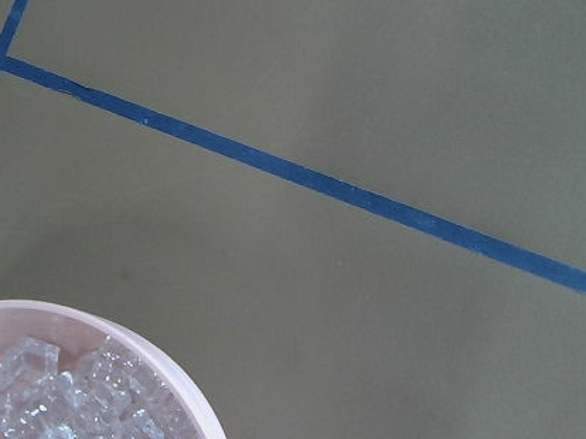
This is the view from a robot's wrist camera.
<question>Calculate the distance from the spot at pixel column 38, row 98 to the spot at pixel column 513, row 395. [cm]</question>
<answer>Somewhere around 31.5 cm.</answer>
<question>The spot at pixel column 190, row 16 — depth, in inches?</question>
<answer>It's roughly 14.9 in from the lens.</answer>
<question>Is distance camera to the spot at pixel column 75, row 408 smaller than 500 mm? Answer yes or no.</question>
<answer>Yes.</answer>
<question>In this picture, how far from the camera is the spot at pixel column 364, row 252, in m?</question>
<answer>It's 0.352 m away.</answer>
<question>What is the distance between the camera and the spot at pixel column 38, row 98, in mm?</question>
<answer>Estimated at 392 mm.</answer>
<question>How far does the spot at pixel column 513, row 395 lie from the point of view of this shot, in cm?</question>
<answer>33.5 cm from the camera.</answer>
